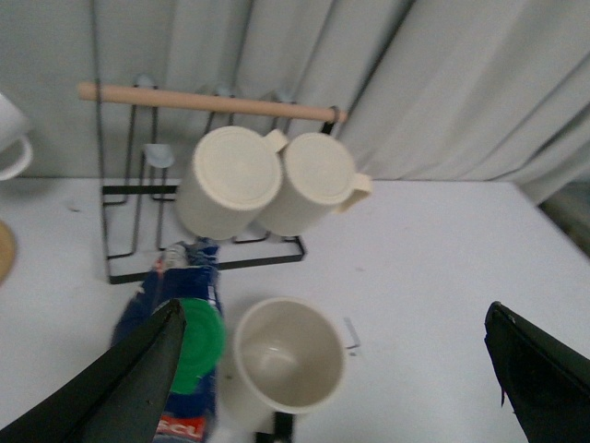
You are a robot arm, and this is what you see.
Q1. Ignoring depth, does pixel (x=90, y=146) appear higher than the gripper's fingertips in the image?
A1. yes

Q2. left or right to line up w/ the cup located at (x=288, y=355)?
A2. left

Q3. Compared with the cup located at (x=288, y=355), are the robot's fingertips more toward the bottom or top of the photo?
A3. top

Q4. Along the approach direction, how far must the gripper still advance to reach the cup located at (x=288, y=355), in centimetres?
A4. 17.5 centimetres

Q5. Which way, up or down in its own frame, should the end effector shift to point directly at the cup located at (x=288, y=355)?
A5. down

